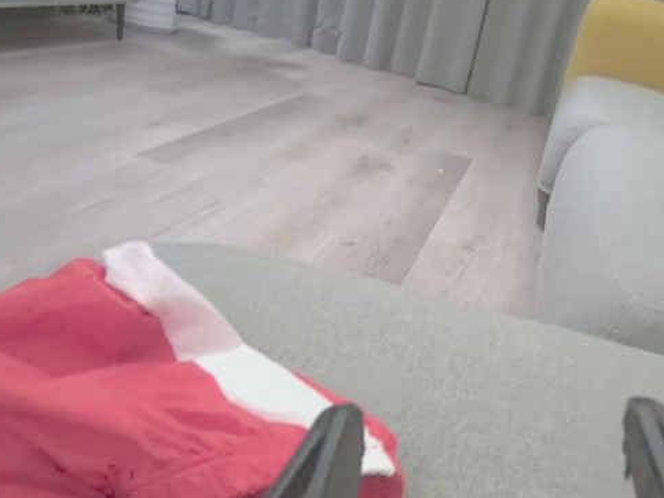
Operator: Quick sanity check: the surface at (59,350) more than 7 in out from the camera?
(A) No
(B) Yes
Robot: (B)
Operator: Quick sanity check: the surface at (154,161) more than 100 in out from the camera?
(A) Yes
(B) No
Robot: (B)
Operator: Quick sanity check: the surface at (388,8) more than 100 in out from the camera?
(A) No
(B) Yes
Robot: (B)
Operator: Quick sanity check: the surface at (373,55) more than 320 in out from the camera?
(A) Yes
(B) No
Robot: (B)
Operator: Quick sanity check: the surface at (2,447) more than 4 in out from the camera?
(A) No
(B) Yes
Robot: (B)
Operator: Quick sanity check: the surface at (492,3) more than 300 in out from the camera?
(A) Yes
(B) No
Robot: (B)
